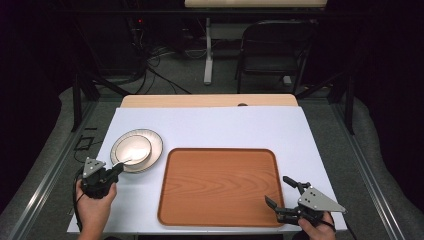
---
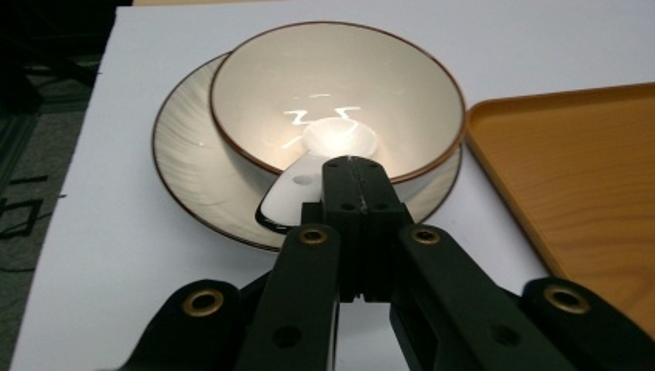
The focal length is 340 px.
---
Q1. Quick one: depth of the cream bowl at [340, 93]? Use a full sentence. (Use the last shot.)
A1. From the lens, the cream bowl at [340, 93] is about 19.5 cm away.

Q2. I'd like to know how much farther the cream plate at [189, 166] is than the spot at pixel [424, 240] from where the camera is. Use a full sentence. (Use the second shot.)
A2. Relative to the camera, the cream plate at [189, 166] is deeper than the spot at pixel [424, 240] by 12.2 cm.

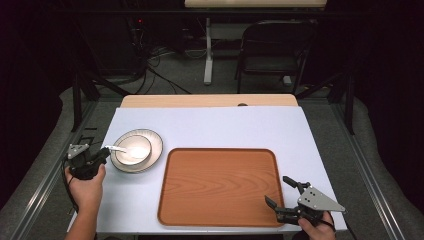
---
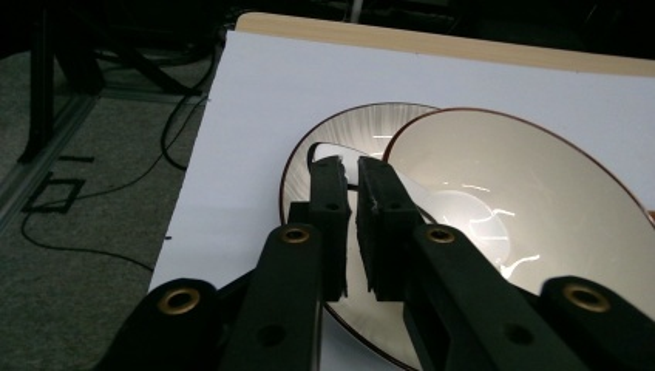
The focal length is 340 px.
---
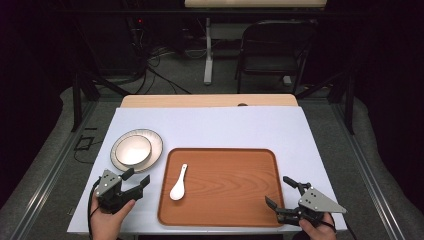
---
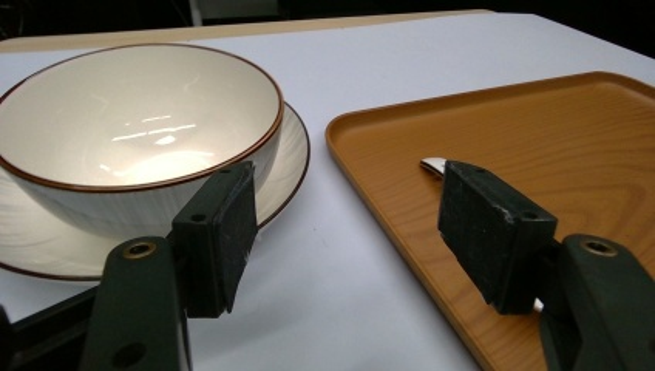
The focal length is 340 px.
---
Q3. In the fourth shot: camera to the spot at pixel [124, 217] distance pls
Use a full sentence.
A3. The image puts the spot at pixel [124, 217] at a depth of 91.8 cm.

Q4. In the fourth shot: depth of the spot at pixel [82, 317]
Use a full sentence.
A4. The image puts the spot at pixel [82, 317] at a depth of 74.0 cm.

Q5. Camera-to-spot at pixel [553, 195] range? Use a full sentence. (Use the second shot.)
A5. The range from the camera to the spot at pixel [553, 195] is 21.0 cm.

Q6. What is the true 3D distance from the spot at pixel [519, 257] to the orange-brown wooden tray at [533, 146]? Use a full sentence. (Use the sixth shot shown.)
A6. The Euclidean distance from the spot at pixel [519, 257] to the orange-brown wooden tray at [533, 146] measures 23.8 cm.

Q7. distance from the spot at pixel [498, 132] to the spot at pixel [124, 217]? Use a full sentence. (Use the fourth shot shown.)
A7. Between the spot at pixel [498, 132] and the spot at pixel [124, 217], the distance is 99.5 cm.

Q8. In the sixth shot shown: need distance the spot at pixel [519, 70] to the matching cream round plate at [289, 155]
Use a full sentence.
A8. The real-world distance between the spot at pixel [519, 70] and the matching cream round plate at [289, 155] is approximately 33.5 cm.

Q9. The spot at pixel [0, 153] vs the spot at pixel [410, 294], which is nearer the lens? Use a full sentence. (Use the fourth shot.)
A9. Of the two, the spot at pixel [0, 153] and the spot at pixel [410, 294], the one nearest the camera is the spot at pixel [410, 294].

